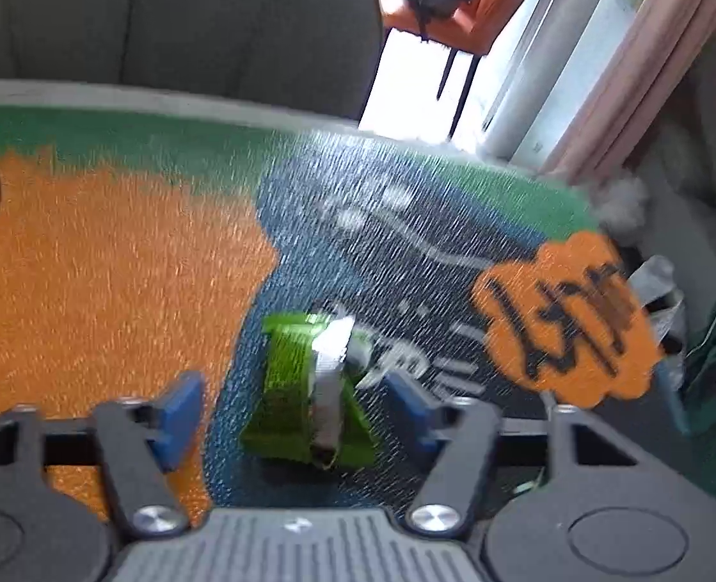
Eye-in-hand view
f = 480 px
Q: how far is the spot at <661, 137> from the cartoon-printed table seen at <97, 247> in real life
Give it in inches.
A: About 73.4 in.
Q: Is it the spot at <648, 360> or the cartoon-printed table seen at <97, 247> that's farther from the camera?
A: The spot at <648, 360>.
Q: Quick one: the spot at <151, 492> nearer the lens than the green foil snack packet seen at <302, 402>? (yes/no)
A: Yes.
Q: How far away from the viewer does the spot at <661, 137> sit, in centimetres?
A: About 145.4 cm.
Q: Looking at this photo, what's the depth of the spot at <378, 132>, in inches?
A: About 12.0 in.
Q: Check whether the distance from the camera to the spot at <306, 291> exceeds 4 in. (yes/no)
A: Yes.
